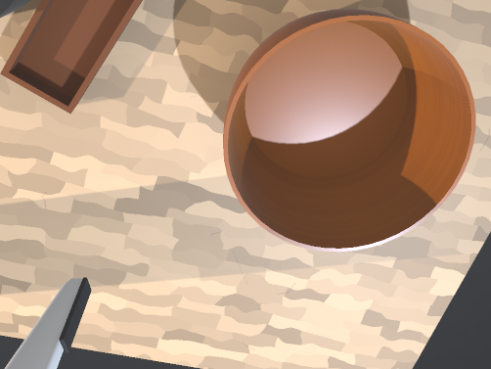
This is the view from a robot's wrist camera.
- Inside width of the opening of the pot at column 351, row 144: 13.2 centimetres
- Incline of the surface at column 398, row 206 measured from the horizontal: 85°
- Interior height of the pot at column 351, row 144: 6.7 centimetres
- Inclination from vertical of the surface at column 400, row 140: 22°
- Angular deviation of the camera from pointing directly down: 28°
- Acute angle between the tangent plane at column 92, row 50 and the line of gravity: 90°
